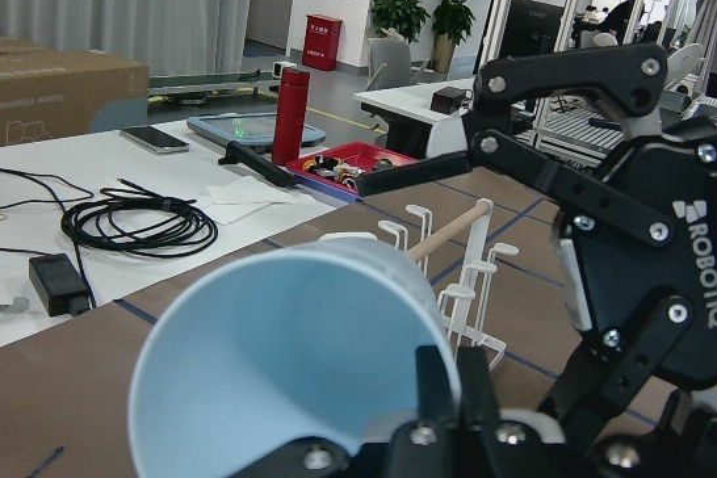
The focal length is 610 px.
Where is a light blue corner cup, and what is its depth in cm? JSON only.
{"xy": [288, 346], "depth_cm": 20.5}
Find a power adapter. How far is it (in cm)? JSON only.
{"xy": [55, 277], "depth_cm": 77.4}
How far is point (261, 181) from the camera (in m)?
1.28
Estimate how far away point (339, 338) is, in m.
0.21
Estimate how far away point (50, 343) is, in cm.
59.3
